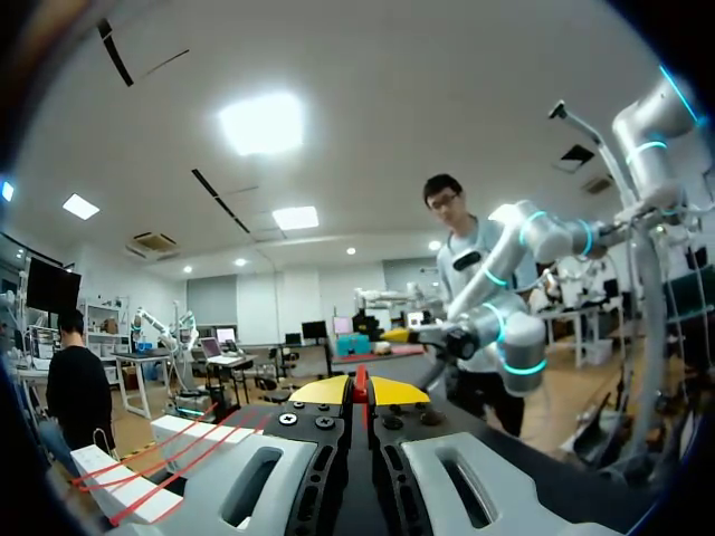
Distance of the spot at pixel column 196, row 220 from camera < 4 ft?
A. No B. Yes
A
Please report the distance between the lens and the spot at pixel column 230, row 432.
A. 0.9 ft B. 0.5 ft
A
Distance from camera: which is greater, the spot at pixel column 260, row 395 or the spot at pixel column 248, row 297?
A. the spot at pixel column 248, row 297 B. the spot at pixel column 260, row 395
A
